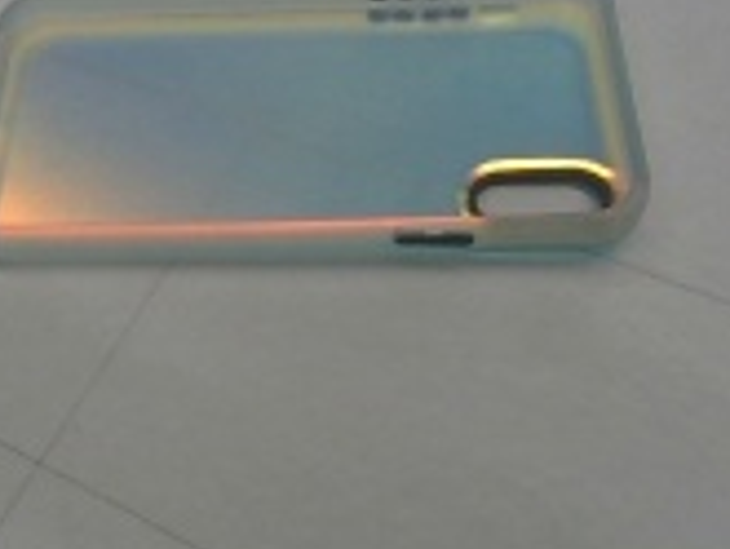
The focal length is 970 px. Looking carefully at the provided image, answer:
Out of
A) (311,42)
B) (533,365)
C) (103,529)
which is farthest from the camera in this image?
(311,42)

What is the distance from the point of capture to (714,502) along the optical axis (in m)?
0.19

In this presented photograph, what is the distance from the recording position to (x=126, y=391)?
0.632 ft

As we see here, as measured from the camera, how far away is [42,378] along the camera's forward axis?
7.62 inches

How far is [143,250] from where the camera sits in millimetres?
211

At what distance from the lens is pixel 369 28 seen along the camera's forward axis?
246 millimetres

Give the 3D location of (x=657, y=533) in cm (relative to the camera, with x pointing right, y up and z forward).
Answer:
(5.2, -4.7, 18.2)

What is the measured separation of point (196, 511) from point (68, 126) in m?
0.10

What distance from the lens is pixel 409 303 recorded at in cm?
20.6

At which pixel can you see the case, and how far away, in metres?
[298, 121], 0.230 metres

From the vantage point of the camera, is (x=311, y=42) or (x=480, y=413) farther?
(x=311, y=42)

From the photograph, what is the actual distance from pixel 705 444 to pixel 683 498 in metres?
0.01

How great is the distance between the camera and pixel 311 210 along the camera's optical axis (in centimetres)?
21.7

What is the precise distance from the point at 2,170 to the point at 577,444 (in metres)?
0.14

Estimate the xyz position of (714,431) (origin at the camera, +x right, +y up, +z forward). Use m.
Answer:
(0.065, -0.030, 0.193)

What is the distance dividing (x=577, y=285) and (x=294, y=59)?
8.8 cm

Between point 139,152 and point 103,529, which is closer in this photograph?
point 103,529

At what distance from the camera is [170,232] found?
213 mm
